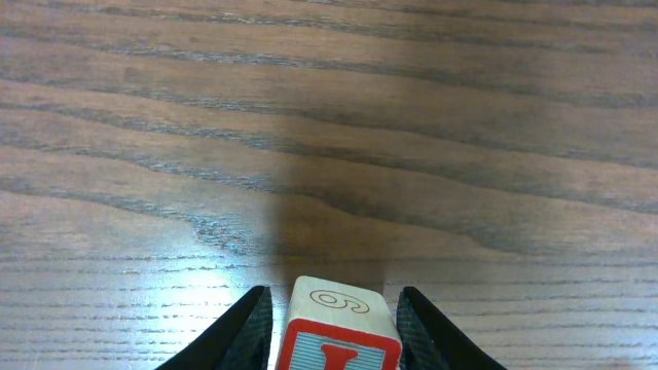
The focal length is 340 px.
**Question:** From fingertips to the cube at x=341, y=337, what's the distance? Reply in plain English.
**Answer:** Straight-line range from the fingertips to the cube at x=341, y=337: 15 millimeters.

